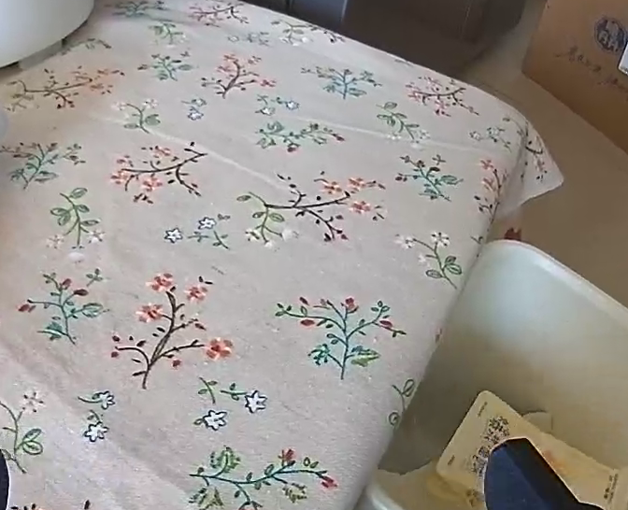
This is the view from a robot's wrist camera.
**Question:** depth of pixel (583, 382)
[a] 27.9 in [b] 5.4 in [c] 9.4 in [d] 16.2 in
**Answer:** [d] 16.2 in

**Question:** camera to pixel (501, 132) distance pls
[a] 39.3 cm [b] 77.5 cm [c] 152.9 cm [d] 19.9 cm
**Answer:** [a] 39.3 cm

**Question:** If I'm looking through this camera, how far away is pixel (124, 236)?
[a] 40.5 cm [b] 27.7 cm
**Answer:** [b] 27.7 cm

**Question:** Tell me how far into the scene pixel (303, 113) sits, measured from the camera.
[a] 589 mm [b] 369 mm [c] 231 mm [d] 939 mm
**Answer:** [b] 369 mm

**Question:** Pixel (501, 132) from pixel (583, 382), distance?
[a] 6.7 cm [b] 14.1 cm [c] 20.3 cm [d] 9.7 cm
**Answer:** [c] 20.3 cm

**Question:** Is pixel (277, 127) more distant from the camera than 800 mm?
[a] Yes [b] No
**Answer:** [b] No

